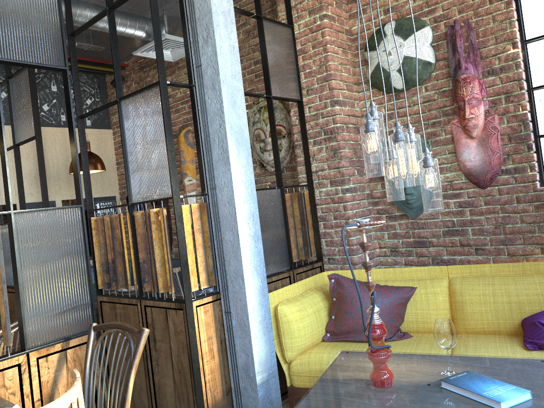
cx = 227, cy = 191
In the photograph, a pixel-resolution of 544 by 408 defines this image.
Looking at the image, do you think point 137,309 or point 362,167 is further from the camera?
point 362,167

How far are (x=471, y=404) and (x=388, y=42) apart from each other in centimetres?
253

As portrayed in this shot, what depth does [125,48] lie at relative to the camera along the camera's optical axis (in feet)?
18.0

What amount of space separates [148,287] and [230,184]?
84 cm

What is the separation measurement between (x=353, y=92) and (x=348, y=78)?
0.38 feet

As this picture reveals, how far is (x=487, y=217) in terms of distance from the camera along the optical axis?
10.3 feet

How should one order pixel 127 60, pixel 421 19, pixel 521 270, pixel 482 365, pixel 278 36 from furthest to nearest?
pixel 127 60 > pixel 278 36 > pixel 421 19 > pixel 521 270 > pixel 482 365

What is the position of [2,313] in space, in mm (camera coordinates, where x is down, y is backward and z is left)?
(504, -1947, 933)

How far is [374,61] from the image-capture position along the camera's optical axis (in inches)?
138

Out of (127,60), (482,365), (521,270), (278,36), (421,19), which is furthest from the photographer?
(127,60)

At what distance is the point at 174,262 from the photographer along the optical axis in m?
5.15

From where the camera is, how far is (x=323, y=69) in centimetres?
354

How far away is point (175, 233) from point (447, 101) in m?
3.22

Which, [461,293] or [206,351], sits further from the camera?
[461,293]

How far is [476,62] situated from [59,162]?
4.47 m

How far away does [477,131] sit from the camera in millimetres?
3083

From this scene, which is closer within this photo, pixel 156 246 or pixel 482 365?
pixel 482 365

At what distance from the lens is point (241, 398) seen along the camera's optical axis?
273 centimetres

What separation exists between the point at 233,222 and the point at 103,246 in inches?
41.0

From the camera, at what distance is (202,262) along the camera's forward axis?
9.07 feet

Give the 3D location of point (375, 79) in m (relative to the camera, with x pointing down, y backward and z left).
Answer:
(-0.85, -3.54, -1.11)

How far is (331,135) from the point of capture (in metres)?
3.54

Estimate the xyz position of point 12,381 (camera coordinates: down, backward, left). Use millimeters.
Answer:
(781, -1928, 884)
